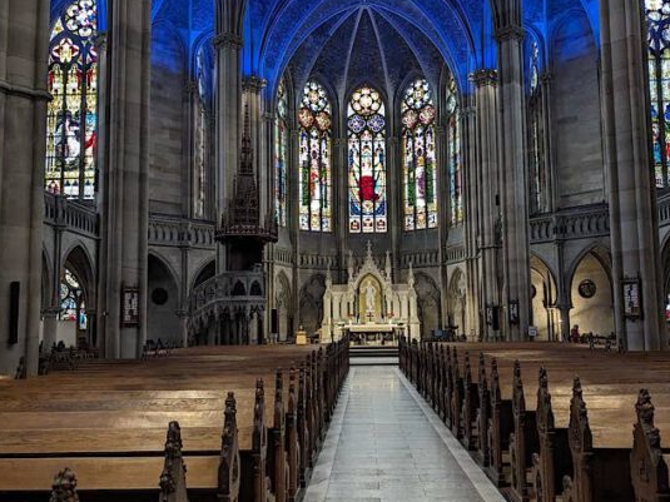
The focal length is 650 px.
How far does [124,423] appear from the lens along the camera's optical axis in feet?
14.2

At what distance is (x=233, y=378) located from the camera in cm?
744

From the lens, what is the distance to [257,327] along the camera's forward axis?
1046 inches

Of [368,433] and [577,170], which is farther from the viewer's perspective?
[577,170]

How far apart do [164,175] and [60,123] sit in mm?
4807

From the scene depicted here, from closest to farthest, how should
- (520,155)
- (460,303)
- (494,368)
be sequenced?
(494,368) → (520,155) → (460,303)

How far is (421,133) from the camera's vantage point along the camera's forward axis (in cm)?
3844

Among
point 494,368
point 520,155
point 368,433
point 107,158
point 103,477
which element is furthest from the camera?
point 520,155

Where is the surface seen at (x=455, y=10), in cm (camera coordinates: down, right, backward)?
(-1159, 580, -3160)

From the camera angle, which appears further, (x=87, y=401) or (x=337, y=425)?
(x=337, y=425)

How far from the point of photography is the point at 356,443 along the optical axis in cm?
872

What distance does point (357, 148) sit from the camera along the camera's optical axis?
39.0 m

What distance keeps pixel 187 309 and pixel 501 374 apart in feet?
65.5

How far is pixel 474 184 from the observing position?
1250 inches

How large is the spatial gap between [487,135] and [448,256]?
8.85 meters

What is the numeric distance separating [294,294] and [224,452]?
3233cm

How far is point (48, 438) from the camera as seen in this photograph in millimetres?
3796

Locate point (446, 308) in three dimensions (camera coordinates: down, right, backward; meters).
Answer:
(3.17, 6.13, -35.70)

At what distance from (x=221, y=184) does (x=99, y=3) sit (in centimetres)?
769

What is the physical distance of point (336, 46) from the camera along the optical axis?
38083 mm

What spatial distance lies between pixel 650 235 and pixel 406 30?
2523cm

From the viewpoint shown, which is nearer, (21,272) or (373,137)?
(21,272)

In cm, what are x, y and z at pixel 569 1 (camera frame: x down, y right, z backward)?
(-1137, 1070, -2979)
